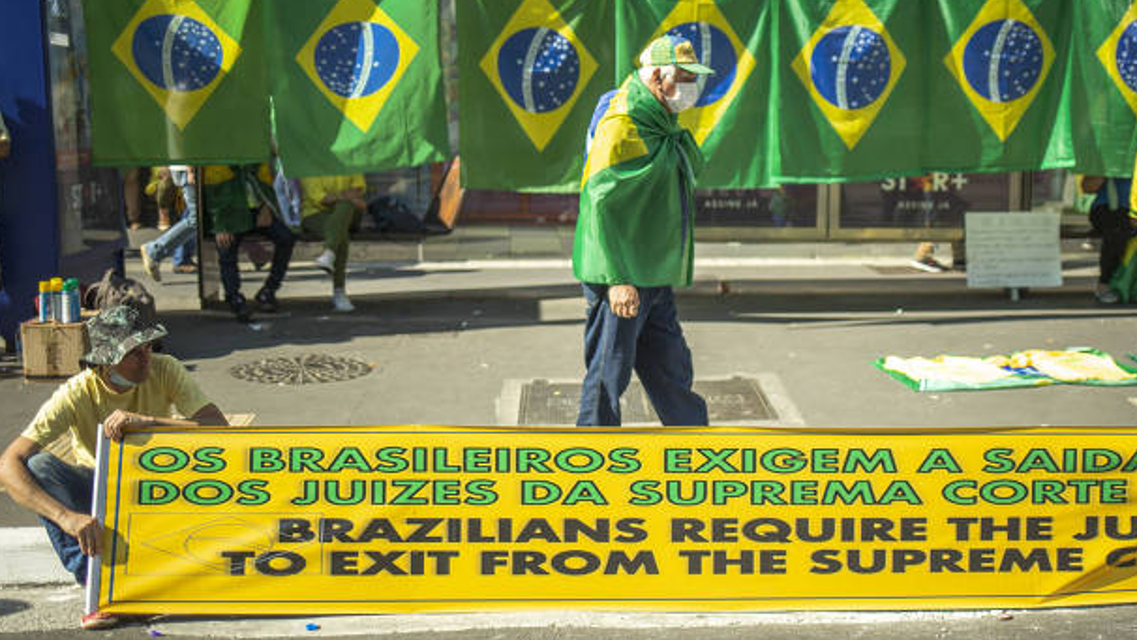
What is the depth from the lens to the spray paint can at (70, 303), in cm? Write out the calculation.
Edge pixels: (71, 277), (70, 323)
Physical size across the view: about 26.5 cm
Size in pixels = sqrt((71 - 70)^2 + (323 - 277)^2) = 46 px
Focal length: about 1540 px
Distance from the camera = focal length * physical size / size in pixels = 1540 * 26.5 / 46 = 887.2 cm
